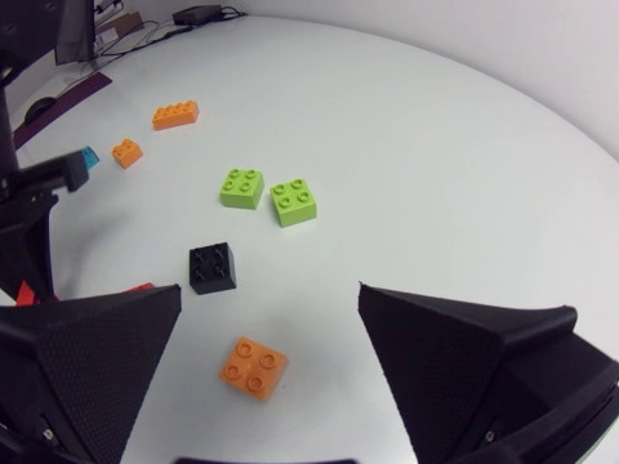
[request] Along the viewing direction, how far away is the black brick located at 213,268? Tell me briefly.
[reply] 8.0 in or so.
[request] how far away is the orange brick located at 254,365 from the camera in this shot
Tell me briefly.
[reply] Approximately 6.4 in.
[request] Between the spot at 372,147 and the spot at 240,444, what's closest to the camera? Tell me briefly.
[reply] Looks like the spot at 240,444.
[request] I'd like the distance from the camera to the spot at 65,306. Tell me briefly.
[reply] Maybe 1.9 in.
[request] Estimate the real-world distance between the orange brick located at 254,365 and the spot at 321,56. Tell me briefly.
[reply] Roughly 20.6 in in a straight line.
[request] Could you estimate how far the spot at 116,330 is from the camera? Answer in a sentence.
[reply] The camera is 2.3 in from the spot at 116,330.
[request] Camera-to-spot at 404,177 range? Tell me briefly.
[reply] About 10.9 in.
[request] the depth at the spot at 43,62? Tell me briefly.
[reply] About 35.5 in from the camera.
